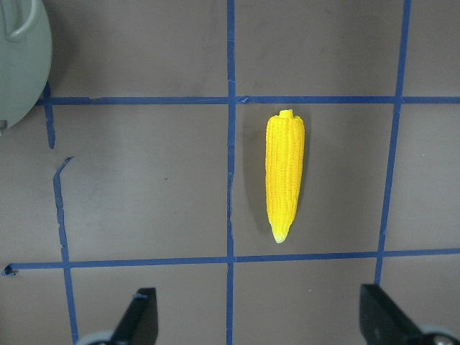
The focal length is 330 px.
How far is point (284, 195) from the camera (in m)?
0.444
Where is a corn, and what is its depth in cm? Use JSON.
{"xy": [284, 136], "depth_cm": 42.6}
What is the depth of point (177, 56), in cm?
43.5
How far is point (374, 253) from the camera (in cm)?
52.6
